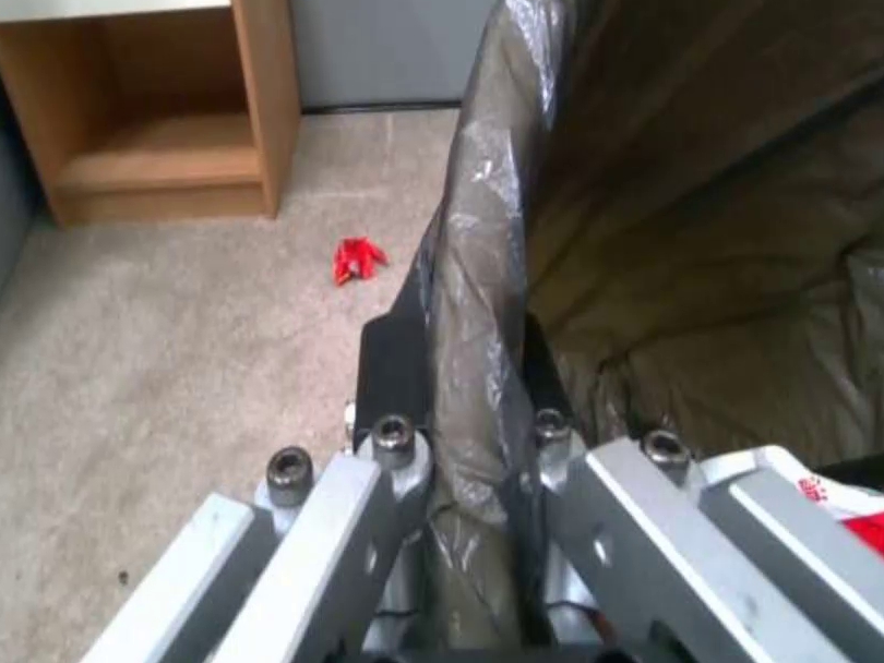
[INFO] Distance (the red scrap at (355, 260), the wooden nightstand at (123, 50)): 69 centimeters
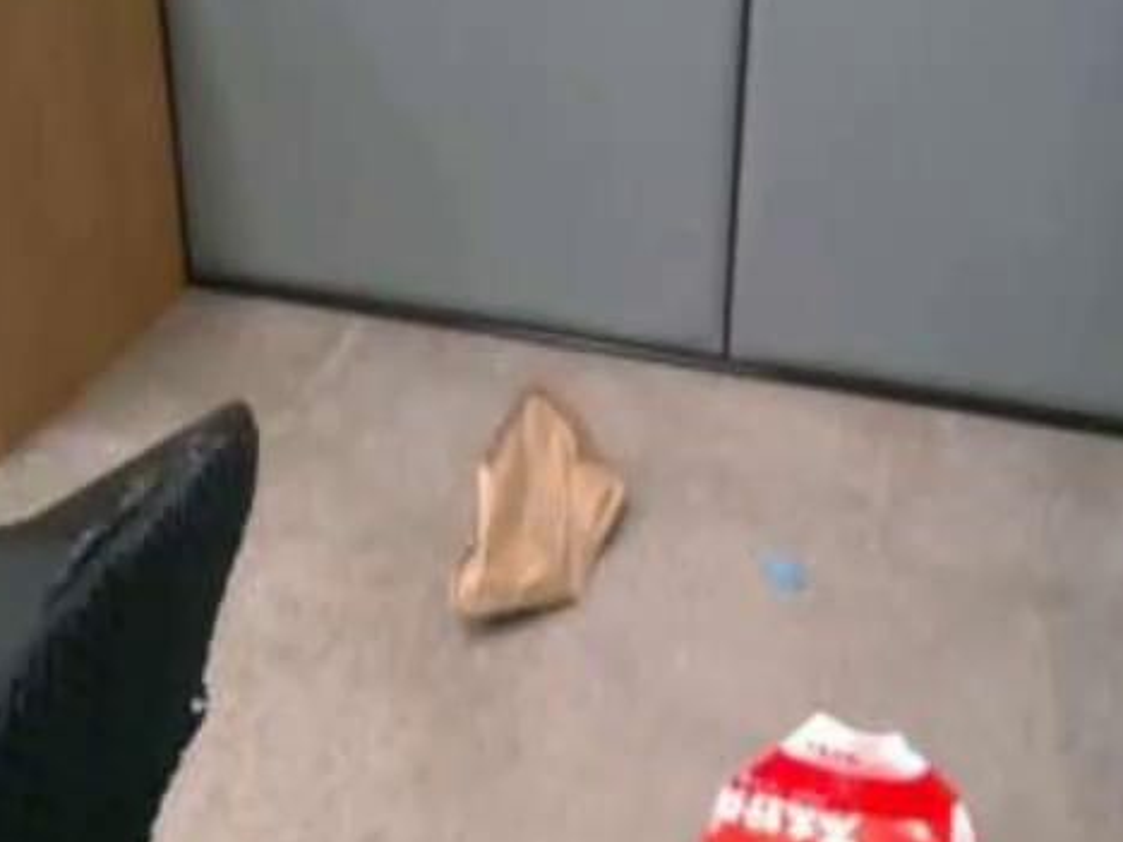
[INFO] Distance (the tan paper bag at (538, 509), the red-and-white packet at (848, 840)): 35 centimeters
